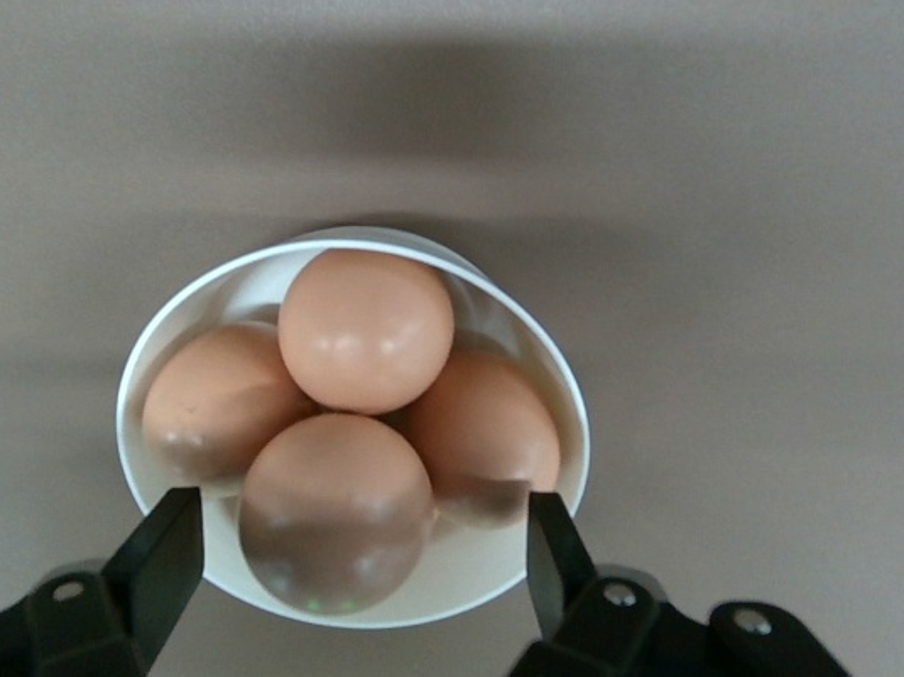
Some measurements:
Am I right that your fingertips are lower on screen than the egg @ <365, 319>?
Yes.
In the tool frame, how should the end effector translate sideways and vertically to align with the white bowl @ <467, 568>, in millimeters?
Shift 27 millimeters to the right and 27 millimeters down.
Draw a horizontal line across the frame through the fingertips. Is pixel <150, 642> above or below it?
In the frame, pixel <150, 642> is below the fingertips.
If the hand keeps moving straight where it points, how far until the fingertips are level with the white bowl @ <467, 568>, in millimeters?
I'd say 20 millimeters.
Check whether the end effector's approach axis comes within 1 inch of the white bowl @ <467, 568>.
No.
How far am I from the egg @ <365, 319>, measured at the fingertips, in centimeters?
The gap is 5.4 centimeters.
